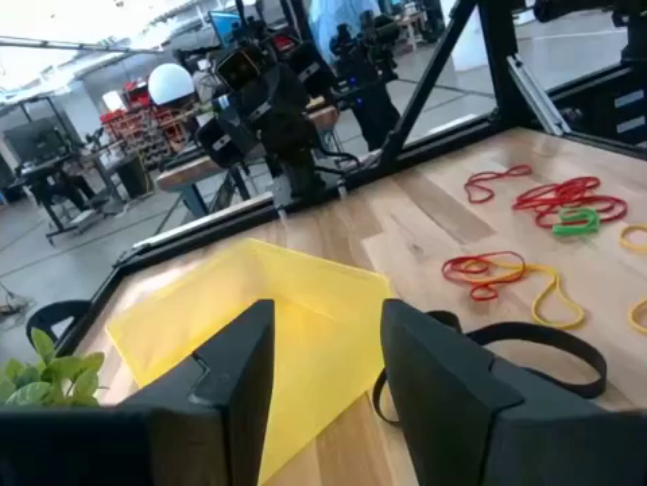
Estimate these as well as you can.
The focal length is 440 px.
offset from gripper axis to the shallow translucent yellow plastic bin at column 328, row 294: right: 18 millimetres and down: 127 millimetres
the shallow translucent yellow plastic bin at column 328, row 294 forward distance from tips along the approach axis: 275 millimetres
